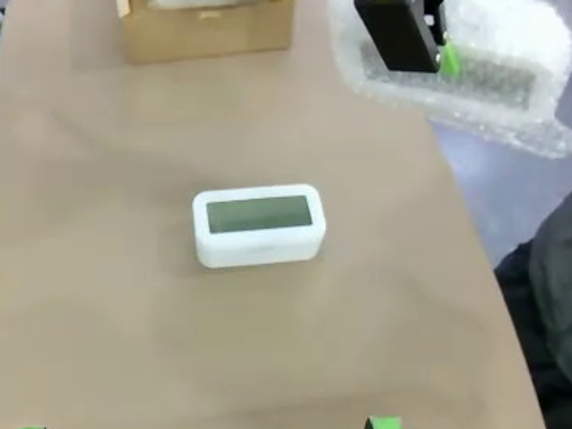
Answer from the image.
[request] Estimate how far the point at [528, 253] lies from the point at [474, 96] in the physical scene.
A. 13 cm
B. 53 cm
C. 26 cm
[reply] B
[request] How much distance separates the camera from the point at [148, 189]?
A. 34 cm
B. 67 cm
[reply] B
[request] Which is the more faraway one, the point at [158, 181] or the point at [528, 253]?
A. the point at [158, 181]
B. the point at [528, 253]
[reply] B
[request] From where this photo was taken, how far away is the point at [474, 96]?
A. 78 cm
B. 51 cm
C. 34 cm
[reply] C
